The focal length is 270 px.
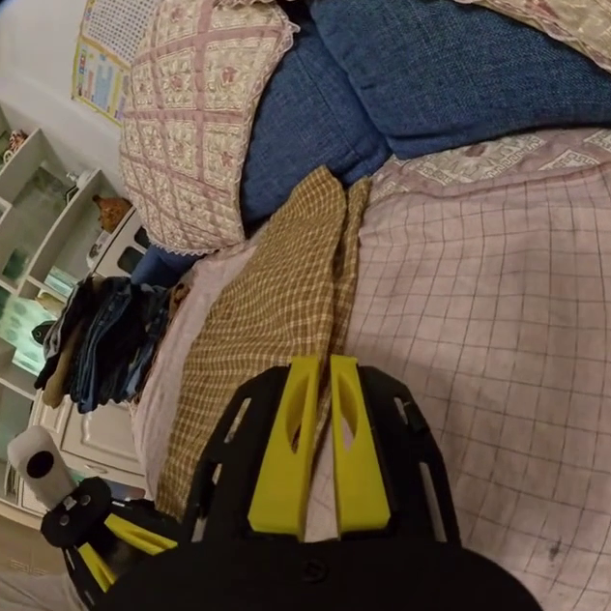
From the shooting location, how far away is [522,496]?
0.092 meters

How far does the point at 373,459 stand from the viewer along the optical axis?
6.5 cm

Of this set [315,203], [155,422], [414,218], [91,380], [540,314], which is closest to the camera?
[540,314]

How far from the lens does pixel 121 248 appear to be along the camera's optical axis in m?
1.506

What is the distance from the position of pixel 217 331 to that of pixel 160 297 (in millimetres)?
632

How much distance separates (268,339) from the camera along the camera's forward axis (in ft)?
1.054

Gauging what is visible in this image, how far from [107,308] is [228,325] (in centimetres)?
63.9

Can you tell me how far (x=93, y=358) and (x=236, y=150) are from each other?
761 mm

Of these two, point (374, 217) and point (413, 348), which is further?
point (374, 217)

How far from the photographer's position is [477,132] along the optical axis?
0.894 feet

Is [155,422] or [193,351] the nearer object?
[193,351]

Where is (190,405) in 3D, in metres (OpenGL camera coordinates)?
(-0.172, -0.139, -0.364)

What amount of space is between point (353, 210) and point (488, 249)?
21.6 cm

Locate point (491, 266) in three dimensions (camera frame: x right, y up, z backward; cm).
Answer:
(14.8, 3.8, -18.9)

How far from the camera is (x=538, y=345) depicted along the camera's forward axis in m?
0.133

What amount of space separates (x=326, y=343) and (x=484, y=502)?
185 mm

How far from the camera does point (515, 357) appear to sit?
0.462ft

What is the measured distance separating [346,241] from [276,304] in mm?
114

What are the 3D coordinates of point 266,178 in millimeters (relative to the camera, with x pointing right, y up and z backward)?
(-79, 249, -510)

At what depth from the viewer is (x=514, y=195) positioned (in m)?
0.201

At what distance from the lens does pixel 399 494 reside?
0.179ft

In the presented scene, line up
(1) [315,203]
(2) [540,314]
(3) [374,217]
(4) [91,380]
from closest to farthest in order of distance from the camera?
(2) [540,314] → (3) [374,217] → (1) [315,203] → (4) [91,380]

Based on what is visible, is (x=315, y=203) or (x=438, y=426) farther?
(x=315, y=203)
